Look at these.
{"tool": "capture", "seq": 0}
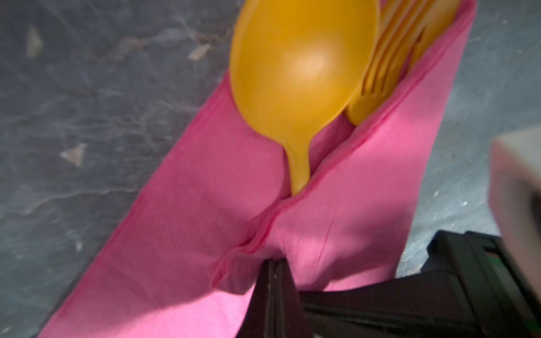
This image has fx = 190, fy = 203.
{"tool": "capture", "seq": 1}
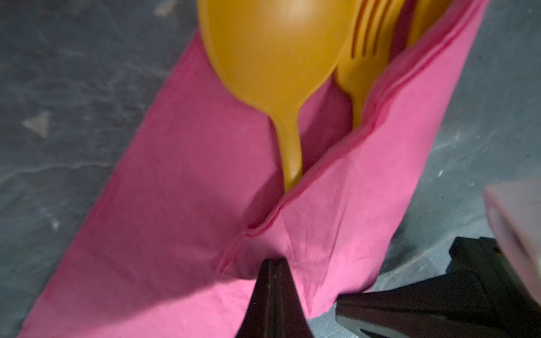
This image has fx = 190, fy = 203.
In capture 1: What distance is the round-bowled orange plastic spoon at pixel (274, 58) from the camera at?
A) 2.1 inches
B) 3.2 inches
A)
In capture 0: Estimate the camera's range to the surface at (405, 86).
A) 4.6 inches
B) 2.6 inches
B)
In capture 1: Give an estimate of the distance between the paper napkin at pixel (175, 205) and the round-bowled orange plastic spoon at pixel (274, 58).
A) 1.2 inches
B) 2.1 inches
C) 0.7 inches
B)
